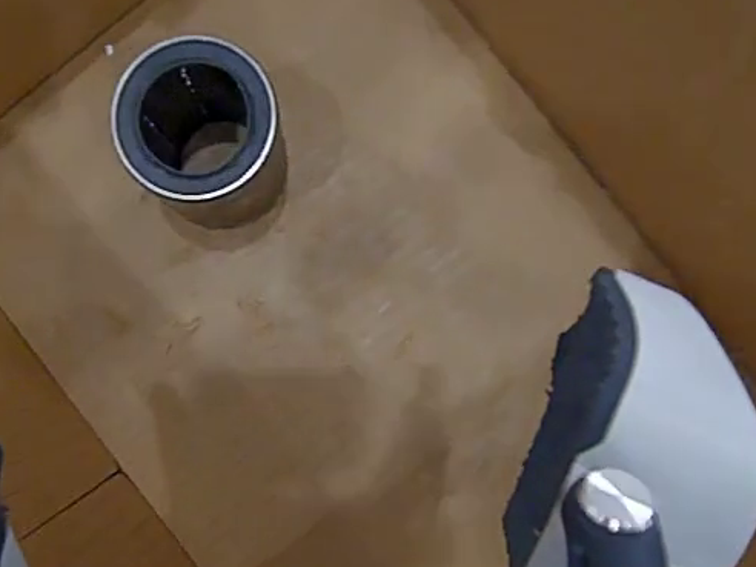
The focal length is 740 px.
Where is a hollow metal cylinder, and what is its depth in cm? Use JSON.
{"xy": [198, 137], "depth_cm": 28.2}
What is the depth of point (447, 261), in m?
0.282
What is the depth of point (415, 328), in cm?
28.3
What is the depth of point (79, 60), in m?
0.290
